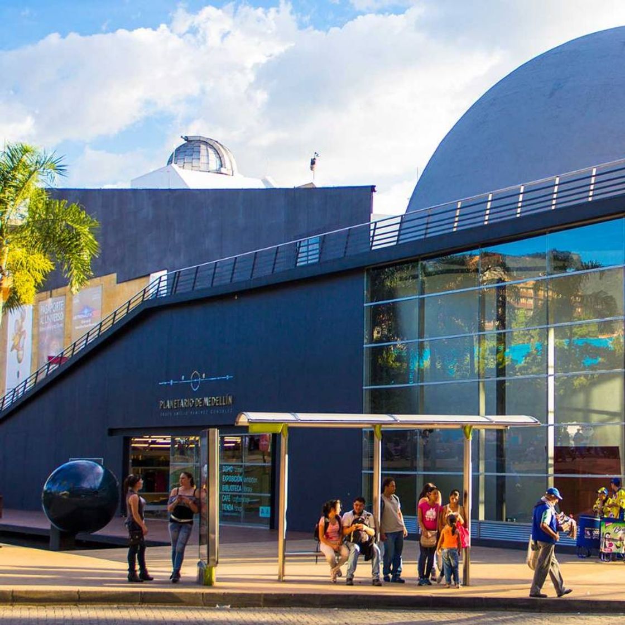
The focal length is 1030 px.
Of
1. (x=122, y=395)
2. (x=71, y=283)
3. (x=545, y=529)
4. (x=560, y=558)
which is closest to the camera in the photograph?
(x=545, y=529)

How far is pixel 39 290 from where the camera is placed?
54000 mm

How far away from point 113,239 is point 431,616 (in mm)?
36287

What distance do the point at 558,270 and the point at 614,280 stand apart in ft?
4.56

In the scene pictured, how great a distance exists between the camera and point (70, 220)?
24391 millimetres

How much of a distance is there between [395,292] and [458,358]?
9.36ft

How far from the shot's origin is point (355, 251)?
32.6 meters

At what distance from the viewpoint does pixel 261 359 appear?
30844 millimetres

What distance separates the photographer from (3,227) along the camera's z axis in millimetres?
23578

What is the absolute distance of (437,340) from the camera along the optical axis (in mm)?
26031

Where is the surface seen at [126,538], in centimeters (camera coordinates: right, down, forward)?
(-463, 563, 2570)

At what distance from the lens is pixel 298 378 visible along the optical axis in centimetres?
2952

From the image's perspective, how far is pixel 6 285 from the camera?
23656mm

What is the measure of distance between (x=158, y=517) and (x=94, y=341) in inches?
272

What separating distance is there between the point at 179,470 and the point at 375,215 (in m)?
12.3

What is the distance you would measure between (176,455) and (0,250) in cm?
1292

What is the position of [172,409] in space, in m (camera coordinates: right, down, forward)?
(-4.64, 3.22, 34.22)

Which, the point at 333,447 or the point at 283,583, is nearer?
the point at 283,583

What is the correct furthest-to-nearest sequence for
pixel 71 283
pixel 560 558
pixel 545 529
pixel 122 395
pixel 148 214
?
pixel 148 214
pixel 122 395
pixel 71 283
pixel 560 558
pixel 545 529

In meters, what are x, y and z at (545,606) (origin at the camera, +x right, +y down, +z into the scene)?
(3.19, 4.03, 14.15)

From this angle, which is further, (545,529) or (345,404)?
(345,404)

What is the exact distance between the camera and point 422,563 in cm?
1622

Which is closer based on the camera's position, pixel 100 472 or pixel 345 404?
pixel 100 472
